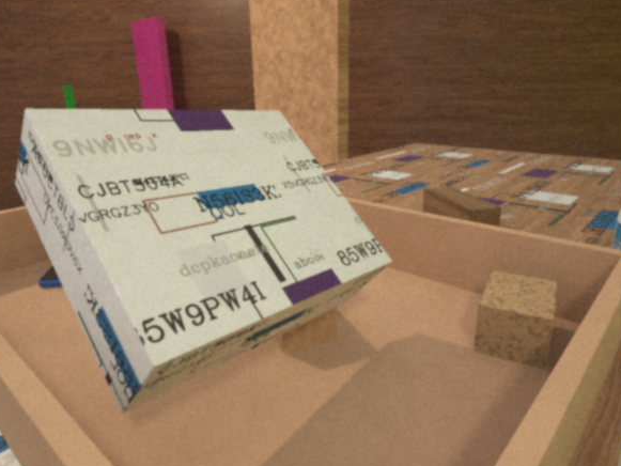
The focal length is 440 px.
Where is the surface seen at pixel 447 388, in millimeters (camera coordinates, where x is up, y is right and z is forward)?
(-113, 99, 323)

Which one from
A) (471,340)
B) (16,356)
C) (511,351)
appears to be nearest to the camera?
(16,356)

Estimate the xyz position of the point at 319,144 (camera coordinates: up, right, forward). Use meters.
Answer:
(0.303, 0.029, 1.521)

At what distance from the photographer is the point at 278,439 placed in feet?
0.920

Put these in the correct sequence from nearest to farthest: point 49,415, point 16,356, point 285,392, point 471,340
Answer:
point 49,415 → point 16,356 → point 285,392 → point 471,340

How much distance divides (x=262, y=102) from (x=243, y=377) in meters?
1.448

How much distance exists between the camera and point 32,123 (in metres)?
0.251

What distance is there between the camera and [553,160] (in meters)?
1.167

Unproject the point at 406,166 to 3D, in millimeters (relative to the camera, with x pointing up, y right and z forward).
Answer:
(172, 247, 1141)

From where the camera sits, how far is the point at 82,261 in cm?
23.8

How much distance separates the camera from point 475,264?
1.492ft

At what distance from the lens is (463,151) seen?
1.346 m

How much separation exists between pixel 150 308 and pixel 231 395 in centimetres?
13.1

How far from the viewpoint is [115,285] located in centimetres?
21.7

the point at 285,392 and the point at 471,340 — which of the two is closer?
the point at 285,392

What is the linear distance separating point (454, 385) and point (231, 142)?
24.5 centimetres

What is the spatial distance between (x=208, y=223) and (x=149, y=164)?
54 millimetres

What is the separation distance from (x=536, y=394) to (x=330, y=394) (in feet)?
0.476

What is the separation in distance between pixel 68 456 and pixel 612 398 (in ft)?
1.116

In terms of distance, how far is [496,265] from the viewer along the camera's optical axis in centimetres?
44.0

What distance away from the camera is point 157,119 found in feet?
1.009

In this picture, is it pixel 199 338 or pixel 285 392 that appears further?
pixel 285 392
